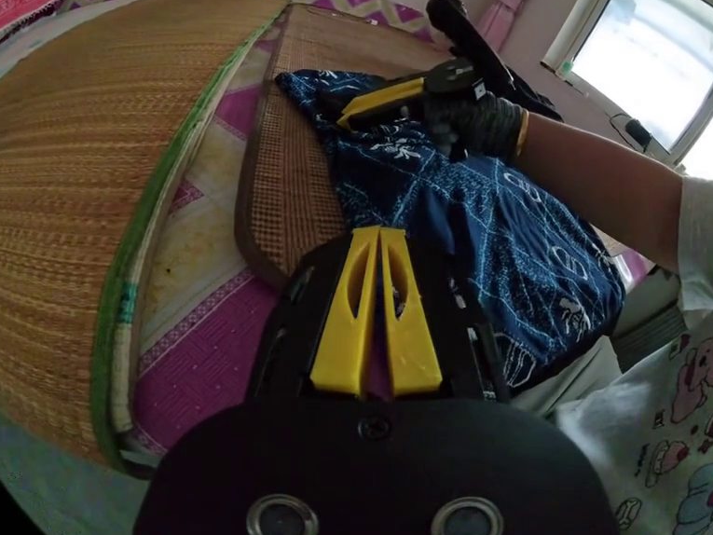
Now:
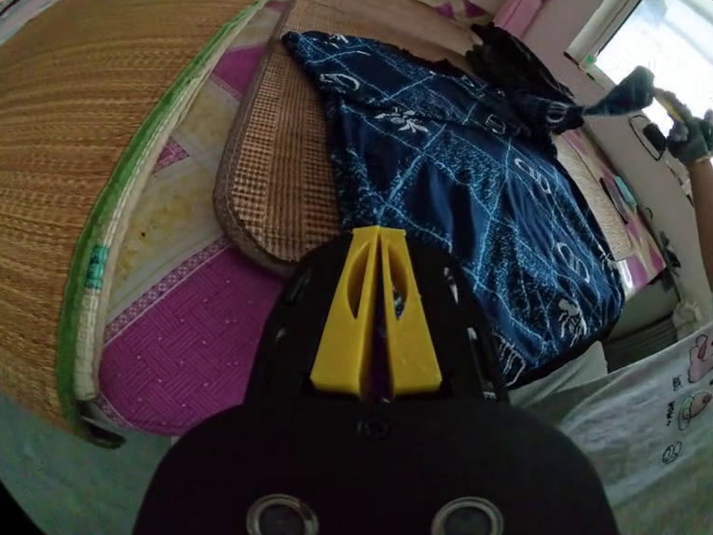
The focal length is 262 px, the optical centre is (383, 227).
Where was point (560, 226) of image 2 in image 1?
[553, 231]
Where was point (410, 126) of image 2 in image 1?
[404, 153]
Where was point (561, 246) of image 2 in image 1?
[556, 249]
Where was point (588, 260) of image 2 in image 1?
[584, 259]
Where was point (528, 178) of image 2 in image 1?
[518, 190]
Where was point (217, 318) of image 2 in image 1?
[248, 343]
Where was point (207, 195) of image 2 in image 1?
[226, 231]
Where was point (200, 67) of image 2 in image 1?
[203, 110]
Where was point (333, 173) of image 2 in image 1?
[339, 205]
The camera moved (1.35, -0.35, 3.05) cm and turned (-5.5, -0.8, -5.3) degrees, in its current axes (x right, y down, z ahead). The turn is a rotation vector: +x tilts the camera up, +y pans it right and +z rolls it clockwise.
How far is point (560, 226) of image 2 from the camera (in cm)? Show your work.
Same point in image 1: (553, 231)
Lens distortion: too large to triangulate
Estimated depth ≈ 51.3 cm
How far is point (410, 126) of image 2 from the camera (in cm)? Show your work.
Same point in image 1: (404, 153)
Lens distortion: small
Without the rotation = (404, 153) rotated by (5.5, 0.8, 5.3) degrees = (417, 127)
Shift in x = 417 - 410 = 7 px, too small to triangulate
Estimated depth ≈ 46.7 cm
